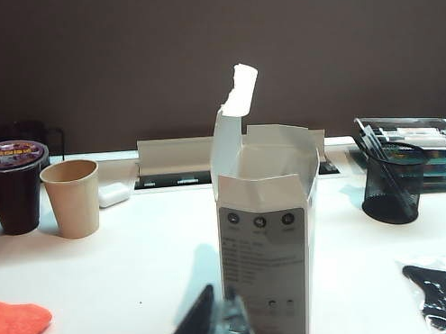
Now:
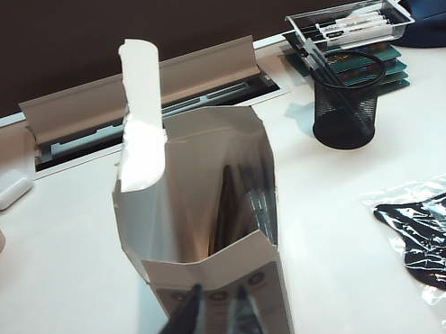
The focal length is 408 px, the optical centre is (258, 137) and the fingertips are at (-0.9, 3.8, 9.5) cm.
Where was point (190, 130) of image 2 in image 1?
[263, 140]
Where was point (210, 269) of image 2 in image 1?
[260, 191]
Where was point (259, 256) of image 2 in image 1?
[294, 197]
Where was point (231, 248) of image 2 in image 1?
[277, 179]
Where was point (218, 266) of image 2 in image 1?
[265, 190]
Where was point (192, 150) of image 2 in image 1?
[261, 157]
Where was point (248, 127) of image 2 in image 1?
[305, 148]
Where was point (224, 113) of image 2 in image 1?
[290, 133]
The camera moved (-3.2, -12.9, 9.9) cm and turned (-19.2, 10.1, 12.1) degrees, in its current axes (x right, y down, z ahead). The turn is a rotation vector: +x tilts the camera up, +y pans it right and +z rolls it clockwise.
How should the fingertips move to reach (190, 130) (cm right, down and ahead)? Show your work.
In image 1: (263, 140)
Lens distortion: small
Corrected for the turn = (263, 140) rotated by (19.2, -10.1, -12.1) degrees = (174, 5)
Parallax in y = 5 - 130 = -125 px
Pixels from centre = 5 - 137 = -132 px
Depth = (focal length * move down - pixels from centre * move ahead) / parallax = (408 * (-12.9) - (-132) * 9.9) / (-125) = (-5263.2 - (-1306.8)) / (-125) = -3956.4 / (-125) = 31.7 cm
Right of the camera = (x - centre x) * depth / focal length = (190 - 258) * 31.7 / 408 = -5.3 cm
Down from the camera = (y - centre y) * depth / focal length = (130 - 137) * 31.7 / 408 = -0.5 cm
Offset = (right, down, depth) - fingertips = (-5.3, -0.5, 31.7) - (-0.9, 3.8, 9.5) = (-4.4, -4.3, 22.2) cm
Between the fingers? no
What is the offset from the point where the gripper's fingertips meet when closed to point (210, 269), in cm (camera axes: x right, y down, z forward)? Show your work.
In image 1: (260, 191)
Lens distortion: small
Corrected for the turn = (260, 191) rotated by (19.2, -10.1, -12.1) degrees = (184, 59)
Parallax in y = 59 - 269 = -210 px
Pixels from centre = 59 - 137 = -78 px
Depth = (focal length * move down - pixels from centre * move ahead) / parallax = (408 * (-12.9) - (-78) * 9.9) / (-210) = (-5263.2 - (-772.2)) / (-210) = -4491 / (-210) = 21.4 cm
Right of the camera = (x - centre x) * depth / focal length = (210 - 258) * 21.4 / 408 = -2.5 cm
Down from the camera = (y - centre y) * depth / focal length = (269 - 137) * 21.4 / 408 = 6.9 cm
Offset = (right, down, depth) - fingertips = (-2.5, 6.9, 21.4) - (-0.9, 3.8, 9.5) = (-1.6, 3.1, 11.9) cm
Between the fingers? no
